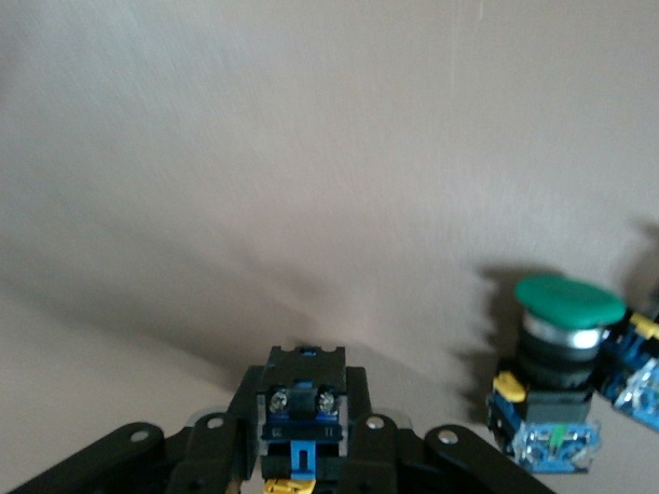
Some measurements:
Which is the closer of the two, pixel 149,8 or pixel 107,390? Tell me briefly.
pixel 149,8
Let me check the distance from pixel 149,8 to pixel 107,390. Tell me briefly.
approx 16.1 centimeters
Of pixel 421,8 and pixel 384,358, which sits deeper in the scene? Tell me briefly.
Pixel 384,358 is more distant.
